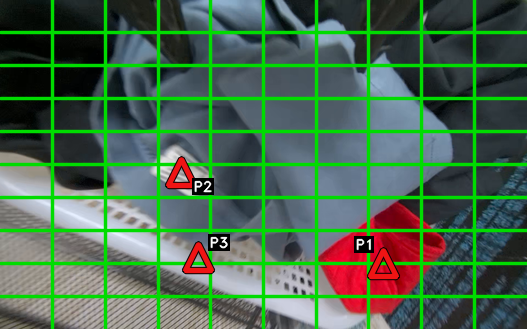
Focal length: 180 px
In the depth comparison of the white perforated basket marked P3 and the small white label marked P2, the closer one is the small white label.
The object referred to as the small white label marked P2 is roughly 27 millimeters long.
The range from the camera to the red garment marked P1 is 178 millimeters.
